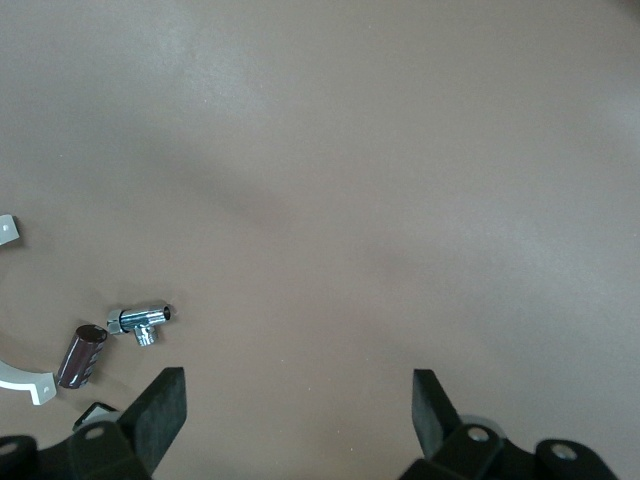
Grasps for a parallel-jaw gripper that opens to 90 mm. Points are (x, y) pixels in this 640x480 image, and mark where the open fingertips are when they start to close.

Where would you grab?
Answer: [[138, 296], [149, 350]]

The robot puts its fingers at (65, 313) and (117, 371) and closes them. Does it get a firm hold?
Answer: Yes

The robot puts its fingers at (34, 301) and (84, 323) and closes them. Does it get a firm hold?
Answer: No

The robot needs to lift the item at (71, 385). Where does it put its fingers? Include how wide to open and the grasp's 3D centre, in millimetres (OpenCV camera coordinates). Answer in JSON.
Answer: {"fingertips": [[65, 344], [109, 363]], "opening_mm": 50, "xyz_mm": [-249, 116, 406]}

